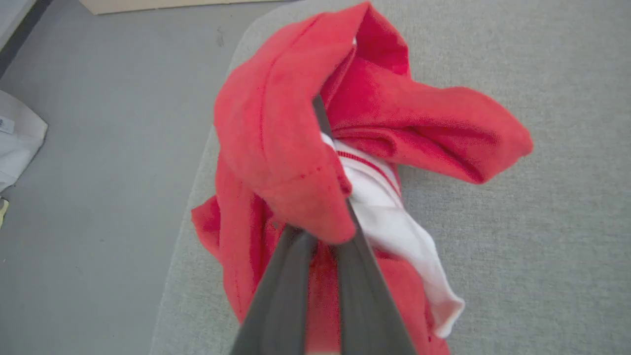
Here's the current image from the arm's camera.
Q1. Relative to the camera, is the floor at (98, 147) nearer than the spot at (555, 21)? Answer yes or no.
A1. No.

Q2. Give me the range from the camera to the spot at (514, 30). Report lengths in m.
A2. Its depth is about 0.178 m.

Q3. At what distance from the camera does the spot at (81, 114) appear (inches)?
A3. About 31.6 in.

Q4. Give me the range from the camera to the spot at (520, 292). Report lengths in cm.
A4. It's 12.4 cm away.

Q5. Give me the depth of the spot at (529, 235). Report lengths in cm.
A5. Roughly 13.1 cm.

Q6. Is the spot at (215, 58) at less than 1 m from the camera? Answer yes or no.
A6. Yes.

